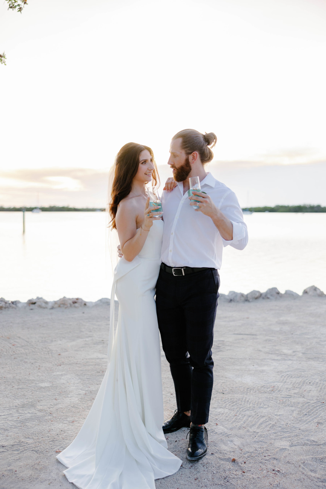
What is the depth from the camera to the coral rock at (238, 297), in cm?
711.3
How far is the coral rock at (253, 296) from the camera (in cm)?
718.8
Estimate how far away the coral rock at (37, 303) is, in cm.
667.2
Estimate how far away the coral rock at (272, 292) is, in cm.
736.3
